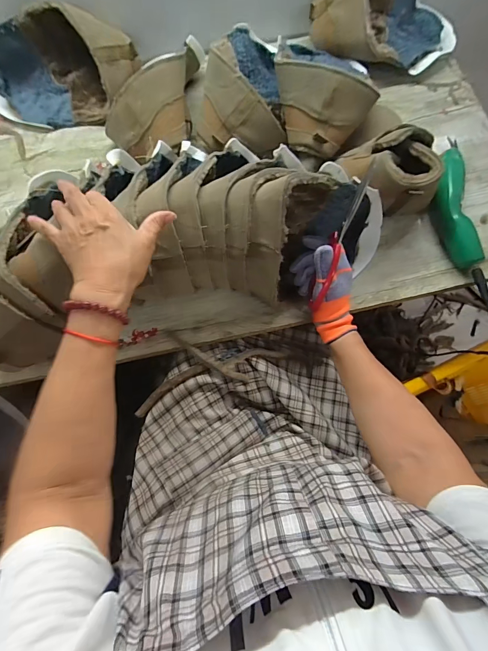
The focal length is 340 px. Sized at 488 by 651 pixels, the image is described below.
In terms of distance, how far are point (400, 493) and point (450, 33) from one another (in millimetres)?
857

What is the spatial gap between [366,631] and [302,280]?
1.319ft

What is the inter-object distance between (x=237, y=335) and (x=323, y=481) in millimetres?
278

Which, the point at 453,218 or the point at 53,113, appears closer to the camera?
the point at 453,218

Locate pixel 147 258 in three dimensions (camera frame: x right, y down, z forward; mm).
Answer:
(-102, -70, 362)

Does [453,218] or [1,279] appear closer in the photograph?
[1,279]

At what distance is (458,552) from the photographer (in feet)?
0.718

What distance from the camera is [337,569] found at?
0.186 metres

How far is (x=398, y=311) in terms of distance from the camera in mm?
1076

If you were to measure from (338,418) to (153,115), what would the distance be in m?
0.559

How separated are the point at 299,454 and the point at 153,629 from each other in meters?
0.304

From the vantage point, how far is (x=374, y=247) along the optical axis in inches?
22.03

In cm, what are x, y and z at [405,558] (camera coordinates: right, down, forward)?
(10.5, 15.1, 20.7)

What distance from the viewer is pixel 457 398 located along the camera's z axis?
0.943 metres

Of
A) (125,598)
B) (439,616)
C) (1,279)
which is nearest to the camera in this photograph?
(439,616)

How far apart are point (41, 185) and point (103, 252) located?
8.56 inches

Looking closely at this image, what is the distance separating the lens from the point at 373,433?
0.399m

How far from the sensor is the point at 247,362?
0.521 meters

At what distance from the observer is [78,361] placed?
313 mm

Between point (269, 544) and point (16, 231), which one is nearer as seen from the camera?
point (269, 544)

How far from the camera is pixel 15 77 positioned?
2.204 ft

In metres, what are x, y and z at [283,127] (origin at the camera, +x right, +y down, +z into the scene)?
(0.067, -0.329, 0.592)

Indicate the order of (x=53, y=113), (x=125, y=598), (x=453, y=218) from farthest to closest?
(x=53, y=113) → (x=453, y=218) → (x=125, y=598)
